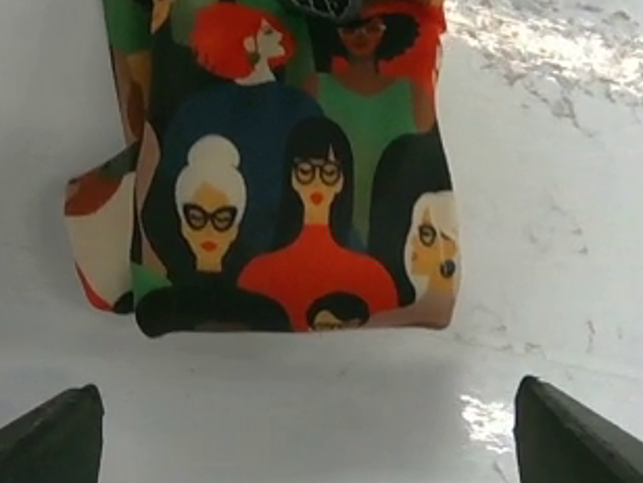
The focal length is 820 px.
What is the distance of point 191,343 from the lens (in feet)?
0.54

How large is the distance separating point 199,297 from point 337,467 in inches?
2.42

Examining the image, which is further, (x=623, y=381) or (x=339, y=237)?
(x=623, y=381)

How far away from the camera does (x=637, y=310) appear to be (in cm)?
17.4

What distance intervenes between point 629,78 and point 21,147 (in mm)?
120

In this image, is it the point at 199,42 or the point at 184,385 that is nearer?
the point at 199,42

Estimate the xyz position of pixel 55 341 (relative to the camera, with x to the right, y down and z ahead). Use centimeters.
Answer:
(-5.3, 2.0, 16.2)

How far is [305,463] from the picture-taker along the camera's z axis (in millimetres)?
171

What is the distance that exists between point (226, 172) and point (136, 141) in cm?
2.3

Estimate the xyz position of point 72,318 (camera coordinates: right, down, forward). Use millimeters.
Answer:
(-50, 15, 162)

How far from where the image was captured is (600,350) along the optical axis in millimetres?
174

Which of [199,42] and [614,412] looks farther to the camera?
[614,412]

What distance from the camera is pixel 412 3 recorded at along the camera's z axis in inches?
5.50

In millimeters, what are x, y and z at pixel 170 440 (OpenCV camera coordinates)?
(-31, 41, 167)

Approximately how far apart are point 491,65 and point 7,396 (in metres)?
0.12

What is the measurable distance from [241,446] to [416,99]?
0.08 meters

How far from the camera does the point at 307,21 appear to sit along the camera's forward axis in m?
0.14

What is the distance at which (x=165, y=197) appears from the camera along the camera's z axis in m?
0.13

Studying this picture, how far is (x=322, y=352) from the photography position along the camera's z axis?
0.17 metres

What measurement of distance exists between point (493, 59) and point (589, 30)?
0.066 feet

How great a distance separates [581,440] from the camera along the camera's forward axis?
112 mm
